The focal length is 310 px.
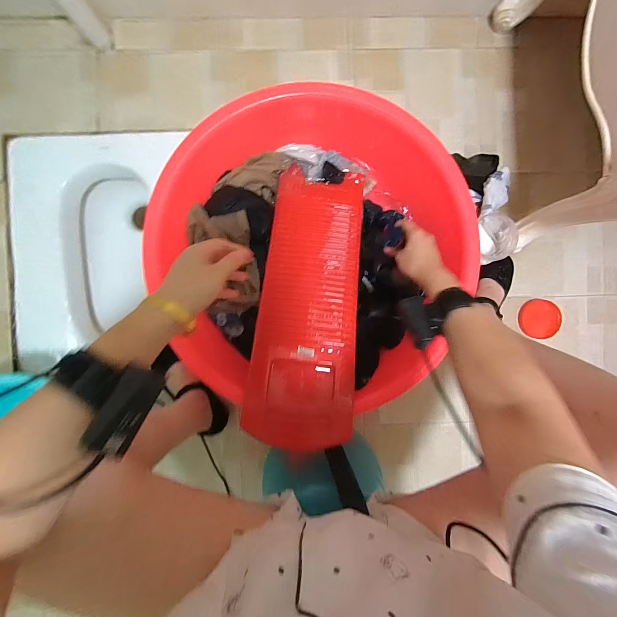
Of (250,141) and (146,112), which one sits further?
(146,112)

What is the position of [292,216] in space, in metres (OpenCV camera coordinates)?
(-0.034, -0.193, 0.656)

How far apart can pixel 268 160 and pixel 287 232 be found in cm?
16.3

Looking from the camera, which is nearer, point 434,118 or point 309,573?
point 309,573

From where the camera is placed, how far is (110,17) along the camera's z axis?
2.207 ft

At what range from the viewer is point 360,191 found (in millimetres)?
693

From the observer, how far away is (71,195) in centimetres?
73.5

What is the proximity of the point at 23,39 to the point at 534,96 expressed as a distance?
1226mm

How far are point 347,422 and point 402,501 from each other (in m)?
0.138

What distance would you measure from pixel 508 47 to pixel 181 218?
2.891 feet

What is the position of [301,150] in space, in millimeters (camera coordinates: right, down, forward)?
(-16, -341, 675)

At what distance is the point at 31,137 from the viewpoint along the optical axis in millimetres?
721

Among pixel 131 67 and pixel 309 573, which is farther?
pixel 131 67

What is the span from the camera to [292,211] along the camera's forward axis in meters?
0.661

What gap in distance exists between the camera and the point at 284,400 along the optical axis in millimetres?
533

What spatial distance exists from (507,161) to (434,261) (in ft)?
1.715

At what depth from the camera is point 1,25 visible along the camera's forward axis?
2.336 ft

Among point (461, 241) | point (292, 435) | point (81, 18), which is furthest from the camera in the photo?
point (81, 18)

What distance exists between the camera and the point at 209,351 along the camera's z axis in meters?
0.602

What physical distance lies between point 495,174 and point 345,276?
442 mm

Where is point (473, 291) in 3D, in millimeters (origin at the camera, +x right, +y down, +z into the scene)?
(300, -31, 568)

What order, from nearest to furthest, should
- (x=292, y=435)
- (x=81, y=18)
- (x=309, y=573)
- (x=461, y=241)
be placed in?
(x=309, y=573) < (x=292, y=435) < (x=461, y=241) < (x=81, y=18)

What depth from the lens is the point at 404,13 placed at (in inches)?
27.29
